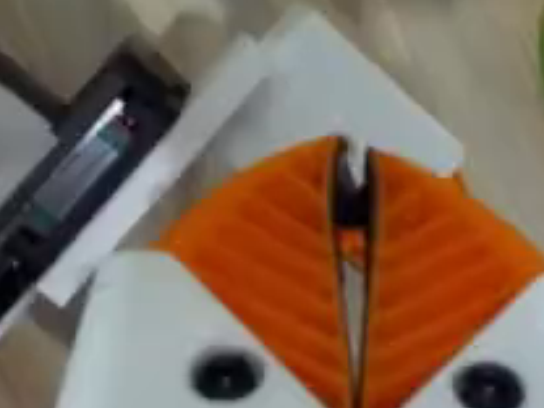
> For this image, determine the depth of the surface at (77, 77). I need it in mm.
397 millimeters
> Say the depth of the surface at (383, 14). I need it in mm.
392 millimeters
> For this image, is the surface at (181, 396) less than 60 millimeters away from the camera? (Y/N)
N
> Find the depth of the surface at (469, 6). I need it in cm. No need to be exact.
39 centimeters
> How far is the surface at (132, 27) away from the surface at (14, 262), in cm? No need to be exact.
20 centimeters
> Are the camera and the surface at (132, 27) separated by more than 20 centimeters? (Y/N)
Y
